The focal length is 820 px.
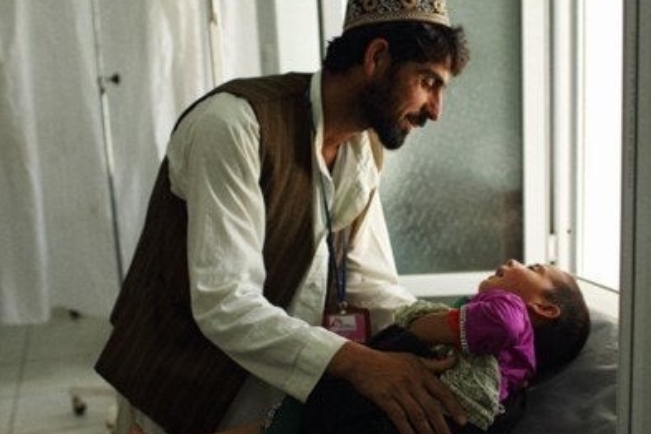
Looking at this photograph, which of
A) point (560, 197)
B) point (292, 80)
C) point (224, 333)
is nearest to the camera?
point (224, 333)

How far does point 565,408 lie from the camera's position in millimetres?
1426

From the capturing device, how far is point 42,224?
3193 mm

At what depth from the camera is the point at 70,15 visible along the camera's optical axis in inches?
125

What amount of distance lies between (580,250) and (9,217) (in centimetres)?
214

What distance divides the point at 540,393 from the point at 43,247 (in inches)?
89.0

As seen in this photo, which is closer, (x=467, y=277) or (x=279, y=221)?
(x=279, y=221)

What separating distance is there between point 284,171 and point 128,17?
1875 millimetres

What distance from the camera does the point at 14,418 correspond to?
297 cm

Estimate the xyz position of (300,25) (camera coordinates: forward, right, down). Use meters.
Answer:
(2.89, -0.09, -0.67)

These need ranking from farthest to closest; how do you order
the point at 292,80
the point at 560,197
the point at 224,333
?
1. the point at 560,197
2. the point at 292,80
3. the point at 224,333

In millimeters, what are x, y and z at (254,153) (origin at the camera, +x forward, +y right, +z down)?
(1486, -127, -115)

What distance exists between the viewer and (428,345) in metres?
1.43

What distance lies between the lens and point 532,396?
1.49 meters

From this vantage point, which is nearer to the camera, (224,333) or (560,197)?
(224,333)

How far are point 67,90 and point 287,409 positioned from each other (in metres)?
2.20

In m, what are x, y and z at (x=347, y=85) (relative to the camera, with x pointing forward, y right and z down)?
(1.62, 0.04, -0.26)

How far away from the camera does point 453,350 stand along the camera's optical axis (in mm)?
1388

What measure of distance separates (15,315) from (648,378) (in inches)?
110

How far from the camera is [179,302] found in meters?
1.54

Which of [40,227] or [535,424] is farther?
[40,227]

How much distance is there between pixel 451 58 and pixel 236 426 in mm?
834

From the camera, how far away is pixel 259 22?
2949 millimetres
